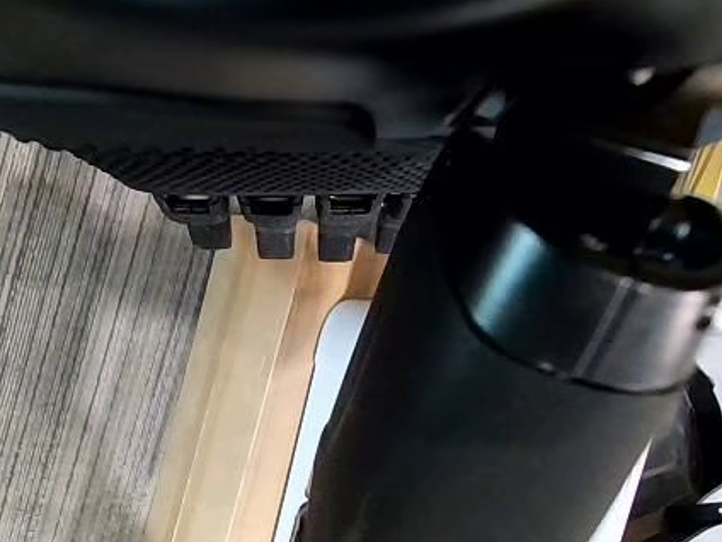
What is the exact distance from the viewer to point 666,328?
0.233 ft

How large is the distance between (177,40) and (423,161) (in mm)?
55

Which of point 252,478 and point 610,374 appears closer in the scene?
point 610,374

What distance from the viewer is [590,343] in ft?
0.235

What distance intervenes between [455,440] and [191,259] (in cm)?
59.6

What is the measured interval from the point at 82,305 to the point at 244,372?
0.199 m

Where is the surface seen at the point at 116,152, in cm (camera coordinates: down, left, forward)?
(-1.9, 3.9, 7.9)

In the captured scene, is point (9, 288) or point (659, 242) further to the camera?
point (9, 288)

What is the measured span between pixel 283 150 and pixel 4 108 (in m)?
0.037

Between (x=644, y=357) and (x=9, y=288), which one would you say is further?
(x=9, y=288)

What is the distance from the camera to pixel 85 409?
22.72 inches

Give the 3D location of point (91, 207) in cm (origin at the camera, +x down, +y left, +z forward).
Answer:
(-7.0, 29.9, 54.9)

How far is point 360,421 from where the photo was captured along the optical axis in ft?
0.304

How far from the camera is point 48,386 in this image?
547 millimetres

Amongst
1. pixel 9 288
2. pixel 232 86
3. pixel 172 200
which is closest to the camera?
pixel 232 86

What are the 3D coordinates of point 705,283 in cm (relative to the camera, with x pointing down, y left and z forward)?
(0.2, -4.3, 7.0)

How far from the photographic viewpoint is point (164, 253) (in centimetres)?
60.8

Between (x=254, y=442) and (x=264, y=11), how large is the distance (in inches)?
21.04

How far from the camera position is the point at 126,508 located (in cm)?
62.8

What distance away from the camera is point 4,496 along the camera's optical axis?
1.754 ft

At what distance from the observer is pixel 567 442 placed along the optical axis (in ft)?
0.261

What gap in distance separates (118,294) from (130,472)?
0.771 feet

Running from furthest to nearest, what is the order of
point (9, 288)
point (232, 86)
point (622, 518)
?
point (9, 288), point (622, 518), point (232, 86)
